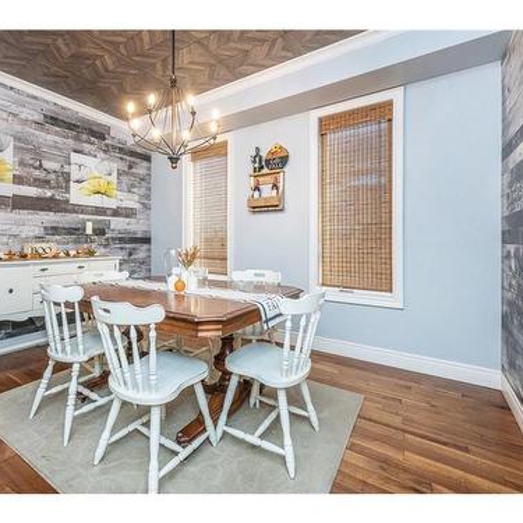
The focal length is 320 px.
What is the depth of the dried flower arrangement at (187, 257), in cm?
227.9
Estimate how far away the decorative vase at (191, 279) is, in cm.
231.4
